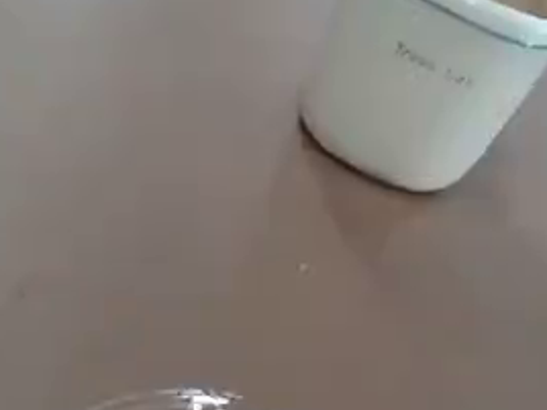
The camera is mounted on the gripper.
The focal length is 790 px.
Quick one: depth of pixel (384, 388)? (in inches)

15.2 in

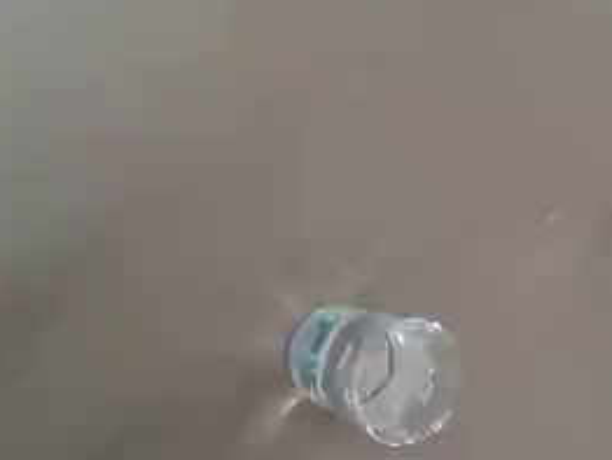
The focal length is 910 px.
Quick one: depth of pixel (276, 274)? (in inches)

17.9 in

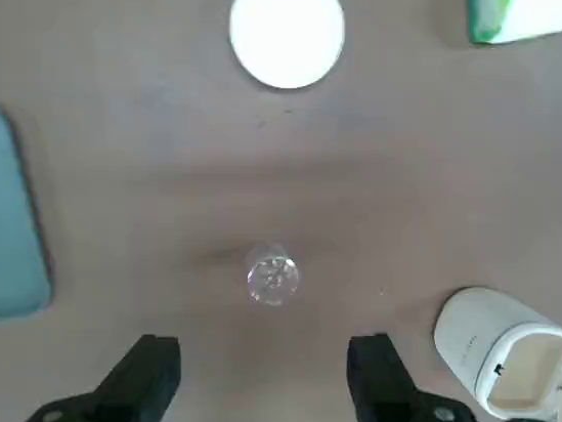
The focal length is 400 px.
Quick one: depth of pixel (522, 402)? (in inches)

19.9 in

